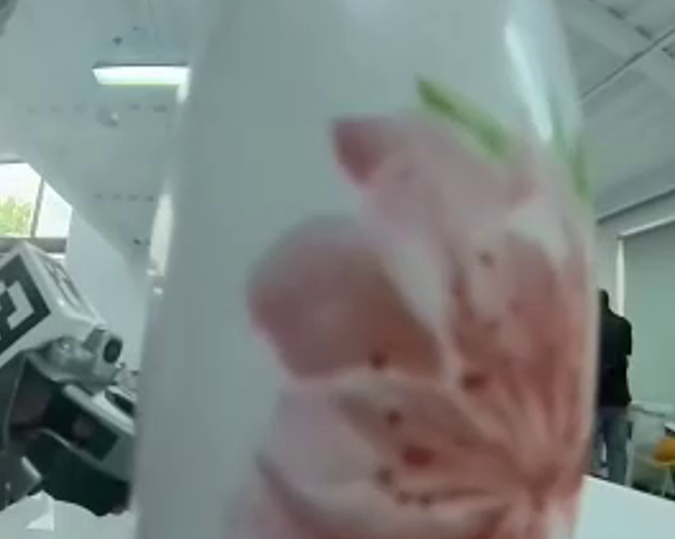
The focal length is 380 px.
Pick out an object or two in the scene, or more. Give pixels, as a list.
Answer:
- bottle (356,341)

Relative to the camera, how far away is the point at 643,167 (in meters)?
3.163

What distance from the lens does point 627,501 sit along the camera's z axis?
1.697 feet

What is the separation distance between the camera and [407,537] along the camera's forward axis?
39 mm

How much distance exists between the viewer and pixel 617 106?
2.632 meters
